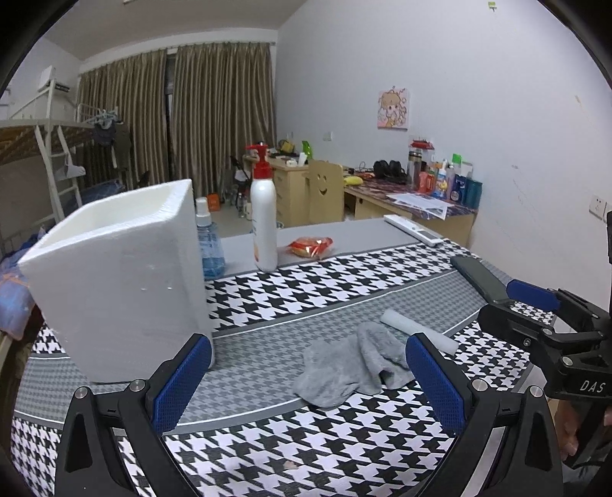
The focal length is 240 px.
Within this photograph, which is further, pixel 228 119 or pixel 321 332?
pixel 228 119

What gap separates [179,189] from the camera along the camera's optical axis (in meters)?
0.206

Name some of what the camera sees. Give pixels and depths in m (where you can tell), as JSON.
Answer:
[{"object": "crumpled grey sock", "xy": [353, 365], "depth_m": 0.219}, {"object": "white foam stick", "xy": [419, 330]}, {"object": "white foam box", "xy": [119, 275], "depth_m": 0.127}, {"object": "blue spray bottle", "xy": [208, 245], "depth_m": 0.330}, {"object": "white pump bottle", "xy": [264, 225], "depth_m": 0.334}, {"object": "red snack packet", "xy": [310, 245], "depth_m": 0.415}]

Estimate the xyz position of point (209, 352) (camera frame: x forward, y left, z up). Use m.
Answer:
(0.103, 0.048, -0.042)

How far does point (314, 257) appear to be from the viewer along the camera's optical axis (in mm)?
423

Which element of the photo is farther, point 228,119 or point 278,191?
point 228,119

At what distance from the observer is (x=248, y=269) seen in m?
0.381

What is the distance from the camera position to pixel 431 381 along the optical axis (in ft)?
0.258

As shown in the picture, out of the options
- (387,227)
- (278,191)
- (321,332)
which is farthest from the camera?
(278,191)

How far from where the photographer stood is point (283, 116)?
2880mm

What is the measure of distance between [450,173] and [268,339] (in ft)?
3.939

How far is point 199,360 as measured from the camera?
9.2 centimetres

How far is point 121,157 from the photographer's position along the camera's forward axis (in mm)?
2188

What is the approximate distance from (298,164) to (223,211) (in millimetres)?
1660

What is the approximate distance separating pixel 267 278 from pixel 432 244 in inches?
14.36

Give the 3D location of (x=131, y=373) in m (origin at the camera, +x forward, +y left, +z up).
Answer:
(0.168, 0.176, -0.107)

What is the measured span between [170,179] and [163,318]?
12.299 feet

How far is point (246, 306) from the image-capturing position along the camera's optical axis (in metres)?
0.299
